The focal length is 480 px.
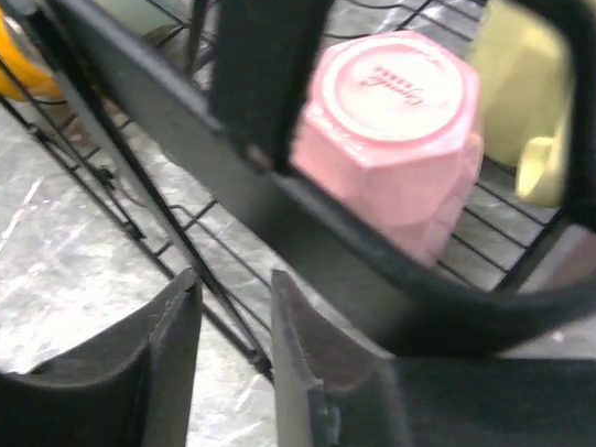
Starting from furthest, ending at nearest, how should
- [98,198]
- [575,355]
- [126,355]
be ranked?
[98,198] → [575,355] → [126,355]

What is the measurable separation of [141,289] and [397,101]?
0.193 meters

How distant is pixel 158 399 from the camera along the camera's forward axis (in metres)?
0.087

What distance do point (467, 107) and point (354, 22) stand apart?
0.226 metres

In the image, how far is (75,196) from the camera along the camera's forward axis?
1.042 feet

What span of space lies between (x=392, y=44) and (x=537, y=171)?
0.126 meters

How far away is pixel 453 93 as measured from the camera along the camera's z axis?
17.1 cm

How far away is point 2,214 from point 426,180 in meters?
0.288

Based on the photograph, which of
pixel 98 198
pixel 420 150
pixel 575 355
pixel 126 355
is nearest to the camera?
pixel 126 355

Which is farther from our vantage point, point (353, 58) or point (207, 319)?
point (207, 319)

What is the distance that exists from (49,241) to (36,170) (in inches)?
2.41

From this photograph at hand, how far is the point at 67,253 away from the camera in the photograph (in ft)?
0.983

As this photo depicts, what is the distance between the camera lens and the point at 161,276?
289 mm

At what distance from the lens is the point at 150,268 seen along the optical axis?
29.2 centimetres

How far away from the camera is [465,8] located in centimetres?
35.2

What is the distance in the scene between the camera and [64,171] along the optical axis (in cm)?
32.7

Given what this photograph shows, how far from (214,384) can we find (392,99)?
0.179 m

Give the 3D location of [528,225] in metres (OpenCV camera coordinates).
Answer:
(0.135, 0.001, 0.295)

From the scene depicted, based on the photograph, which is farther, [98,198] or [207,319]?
[98,198]

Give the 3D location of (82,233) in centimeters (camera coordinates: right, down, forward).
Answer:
(-14.4, 0.7, 30.5)

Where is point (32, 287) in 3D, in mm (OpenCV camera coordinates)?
(-170, 41, 291)

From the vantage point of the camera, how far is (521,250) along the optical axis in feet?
0.946

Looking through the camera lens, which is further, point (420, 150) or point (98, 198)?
point (98, 198)
